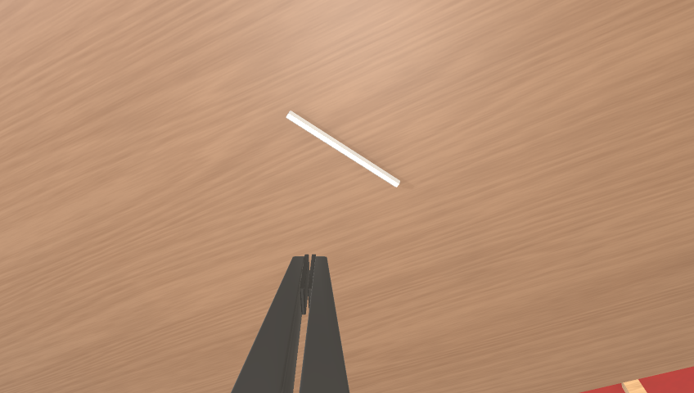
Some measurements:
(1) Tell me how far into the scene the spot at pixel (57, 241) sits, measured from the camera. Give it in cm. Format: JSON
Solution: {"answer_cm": 24.2}
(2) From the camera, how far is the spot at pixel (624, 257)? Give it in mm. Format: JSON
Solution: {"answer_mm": 240}
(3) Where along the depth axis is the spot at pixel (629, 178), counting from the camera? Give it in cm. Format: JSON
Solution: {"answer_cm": 21.4}
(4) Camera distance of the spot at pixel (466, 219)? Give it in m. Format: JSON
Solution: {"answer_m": 0.229}
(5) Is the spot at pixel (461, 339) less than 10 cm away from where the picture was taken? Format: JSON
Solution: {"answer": false}
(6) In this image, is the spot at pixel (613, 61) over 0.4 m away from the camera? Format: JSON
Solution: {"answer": false}
